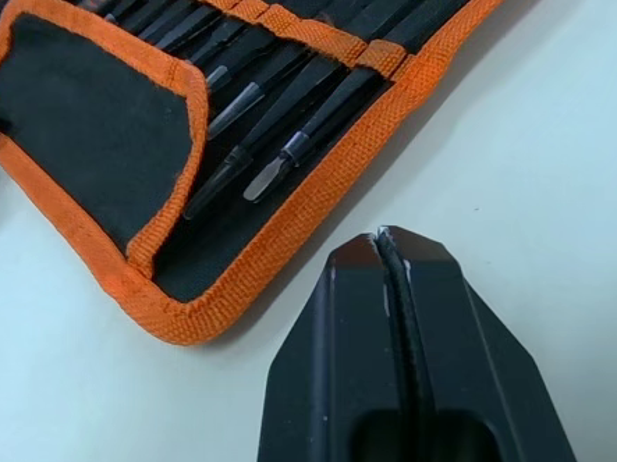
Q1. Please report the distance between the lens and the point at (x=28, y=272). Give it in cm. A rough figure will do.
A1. Looks like 17 cm.

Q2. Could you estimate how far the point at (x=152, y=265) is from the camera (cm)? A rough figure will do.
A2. The camera is 14 cm from the point at (x=152, y=265).

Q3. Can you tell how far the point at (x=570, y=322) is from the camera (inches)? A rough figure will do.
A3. Looks like 4 in.

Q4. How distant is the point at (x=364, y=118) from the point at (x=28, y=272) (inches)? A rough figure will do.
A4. ~4 in

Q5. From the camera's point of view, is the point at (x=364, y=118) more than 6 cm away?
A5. Yes.

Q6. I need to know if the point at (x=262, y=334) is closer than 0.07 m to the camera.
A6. No.

